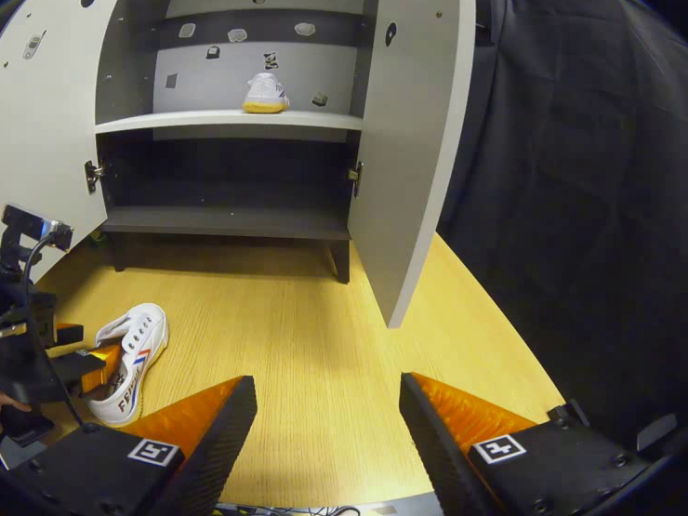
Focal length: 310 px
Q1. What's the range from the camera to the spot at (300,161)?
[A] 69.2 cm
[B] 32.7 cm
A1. A

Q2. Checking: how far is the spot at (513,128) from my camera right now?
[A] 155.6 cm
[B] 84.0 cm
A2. B

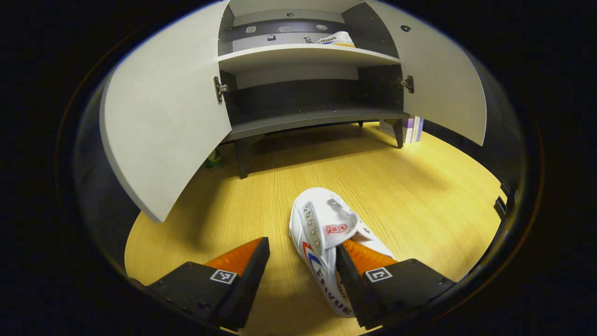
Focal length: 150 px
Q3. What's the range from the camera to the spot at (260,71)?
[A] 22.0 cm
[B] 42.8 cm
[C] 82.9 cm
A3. B

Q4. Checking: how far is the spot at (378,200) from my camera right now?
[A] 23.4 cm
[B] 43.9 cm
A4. A

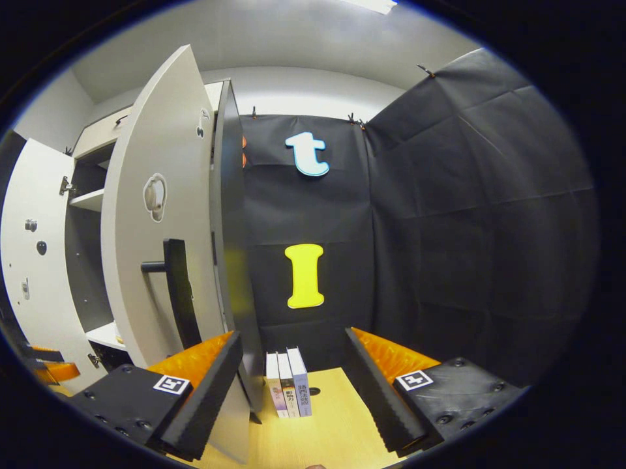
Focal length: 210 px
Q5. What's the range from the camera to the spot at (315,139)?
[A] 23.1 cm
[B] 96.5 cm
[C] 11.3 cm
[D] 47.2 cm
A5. B

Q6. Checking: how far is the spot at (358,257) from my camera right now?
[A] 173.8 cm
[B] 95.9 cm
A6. B

